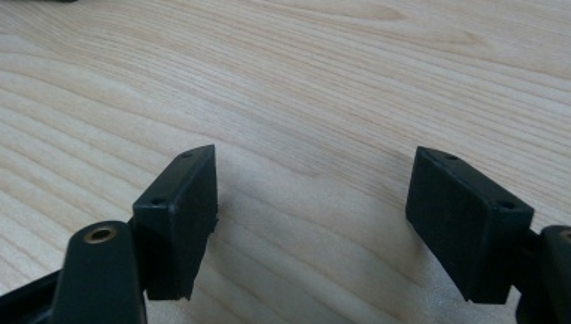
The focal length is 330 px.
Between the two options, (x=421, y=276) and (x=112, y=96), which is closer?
(x=421, y=276)

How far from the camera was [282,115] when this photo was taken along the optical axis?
0.12 metres

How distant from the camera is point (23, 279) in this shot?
9.5cm

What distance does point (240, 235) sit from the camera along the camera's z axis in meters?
0.10

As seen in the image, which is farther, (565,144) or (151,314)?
(565,144)

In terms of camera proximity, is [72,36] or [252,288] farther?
[72,36]

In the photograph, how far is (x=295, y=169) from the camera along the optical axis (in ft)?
0.37

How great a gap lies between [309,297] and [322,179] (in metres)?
0.04

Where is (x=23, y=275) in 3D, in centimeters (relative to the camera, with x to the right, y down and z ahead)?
(-7.9, 3.4, 9.6)

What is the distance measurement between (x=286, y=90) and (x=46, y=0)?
133 millimetres

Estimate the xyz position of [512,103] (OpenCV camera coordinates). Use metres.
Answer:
(0.089, -0.023, 0.127)

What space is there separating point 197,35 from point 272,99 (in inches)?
2.00

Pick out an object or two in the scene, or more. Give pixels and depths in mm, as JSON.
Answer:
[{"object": "table", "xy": [339, 67], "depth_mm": 135}]

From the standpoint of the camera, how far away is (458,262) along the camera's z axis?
0.07 m

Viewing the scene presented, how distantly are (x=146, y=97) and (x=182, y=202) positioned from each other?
0.08 meters

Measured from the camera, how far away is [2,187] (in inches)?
4.32

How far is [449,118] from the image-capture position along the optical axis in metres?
0.12

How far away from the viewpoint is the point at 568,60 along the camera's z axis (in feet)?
0.45
